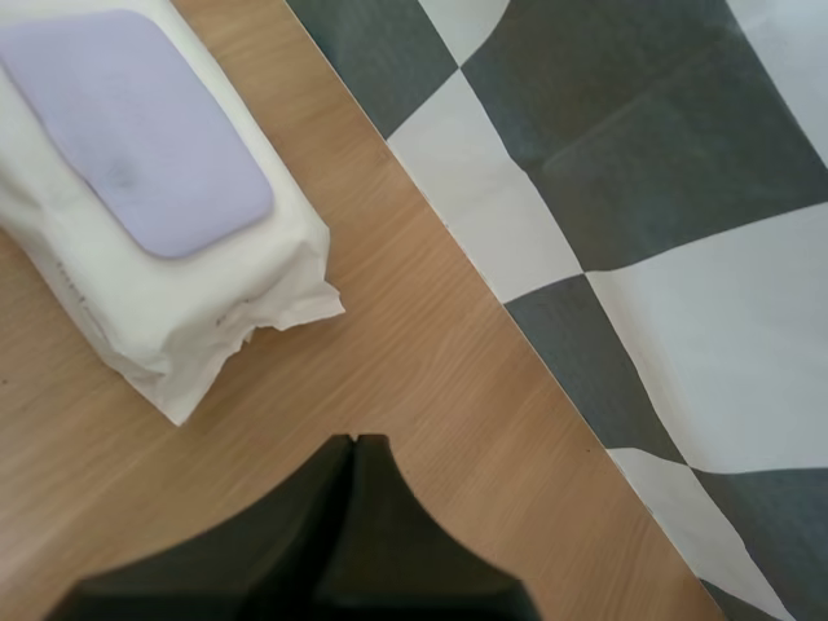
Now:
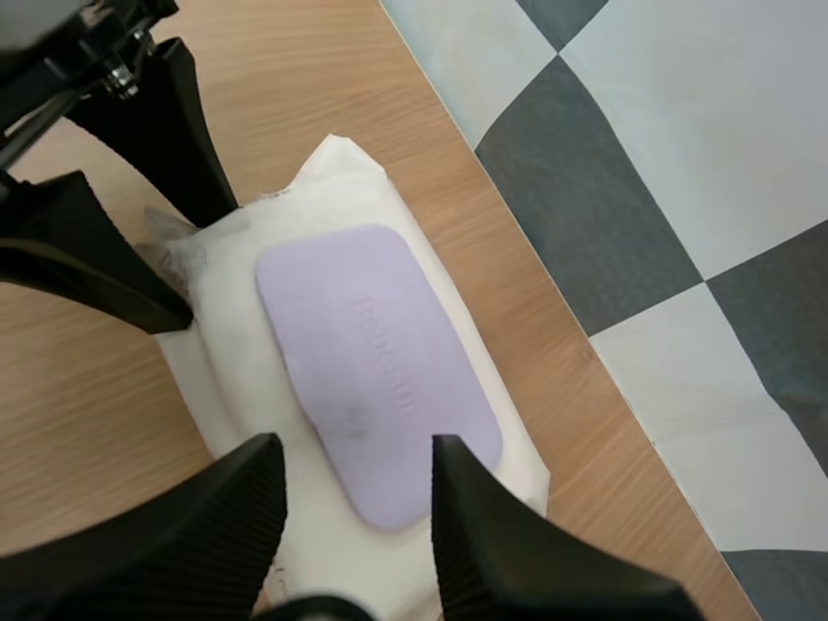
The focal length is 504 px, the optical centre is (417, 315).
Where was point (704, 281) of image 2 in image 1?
[459, 67]
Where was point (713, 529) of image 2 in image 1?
[496, 288]
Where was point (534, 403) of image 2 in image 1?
[335, 195]
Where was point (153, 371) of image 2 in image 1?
out of view
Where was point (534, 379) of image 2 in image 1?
[334, 176]
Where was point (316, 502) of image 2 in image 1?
[100, 240]
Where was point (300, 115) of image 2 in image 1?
out of view
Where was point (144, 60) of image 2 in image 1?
out of view
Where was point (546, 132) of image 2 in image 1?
out of view
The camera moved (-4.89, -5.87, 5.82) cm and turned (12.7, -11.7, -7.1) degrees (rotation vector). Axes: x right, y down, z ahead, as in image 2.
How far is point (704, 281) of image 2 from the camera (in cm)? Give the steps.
In image 1: (459, 67)
Lens distortion: small
Corrected for the turn = (459, 67) rotated by (-12.7, 11.7, 7.1) degrees = (582, 200)
Shift in x = 582 - 704 = -122 px
Pixels from centre = 582 - 417 = 165 px
Depth = (focal length × move right - pixels from centre × move ahead) / shift = (504 × (-4.89) - 165 × 5.82) / (-122) = (-2464.56 - 960.3) / (-122) = -3424.86 / (-122) = 28.1 cm
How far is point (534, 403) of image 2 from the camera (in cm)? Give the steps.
In image 1: (335, 195)
Lens distortion: small
Corrected for the turn = (335, 195) rotated by (-12.7, 11.7, 7.1) degrees = (448, 307)
Shift in y = 307 - 403 = -96 px
Pixels from centre = 307 - 315 = -8 px
Depth = (focal length × move down - pixels from centre × move ahead) / shift = (504 × (-5.87) - (-8) × 5.82) / (-96) = (-2958.48 - (-46.56)) / (-96) = -2911.92 / (-96) = 30.3 cm
